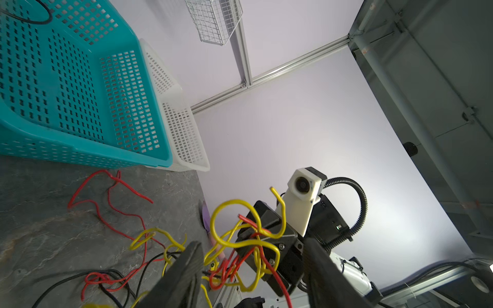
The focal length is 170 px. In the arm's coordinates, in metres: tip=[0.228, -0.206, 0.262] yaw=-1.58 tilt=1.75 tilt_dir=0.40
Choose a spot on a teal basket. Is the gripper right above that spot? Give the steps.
Teal basket: at (79, 109)
Spot straight below the gripper: below the image
Error right in the image ≈ -0.242 m
Error up in the image ≈ 0.238 m
Image right, in the arm's axes = (cos(yaw), sin(yaw)) = (cos(-1.58), sin(-1.58)) = (-0.009, -1.000)
Image up, in the arm's axes = (-sin(yaw), cos(yaw)) = (1.000, -0.009)
Move = error right × image right + error up × image up = -0.242 × (-0.009, -1.000) + 0.238 × (1.000, -0.009) = (0.240, 0.240) m
Target = tip + move = (0.228, -0.206) + (0.240, 0.240) = (0.468, 0.034) m
Distance to move = √(0.240² + 0.240²) = 0.339 m
Lined up (within 0.02 m)? 0.339 ≥ 0.02, so no
